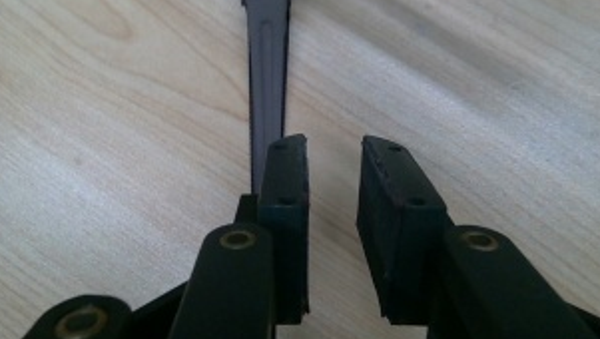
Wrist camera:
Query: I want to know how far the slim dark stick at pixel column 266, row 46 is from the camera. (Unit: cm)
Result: Around 12.3 cm.
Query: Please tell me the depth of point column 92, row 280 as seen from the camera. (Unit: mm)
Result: The camera is 126 mm from point column 92, row 280.
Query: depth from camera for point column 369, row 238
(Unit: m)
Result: Close to 0.092 m.
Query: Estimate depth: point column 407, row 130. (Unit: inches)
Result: Somewhere near 4.9 in.
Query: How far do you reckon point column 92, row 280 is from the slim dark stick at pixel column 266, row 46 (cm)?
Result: About 8.4 cm.
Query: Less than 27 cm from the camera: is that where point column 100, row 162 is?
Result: yes
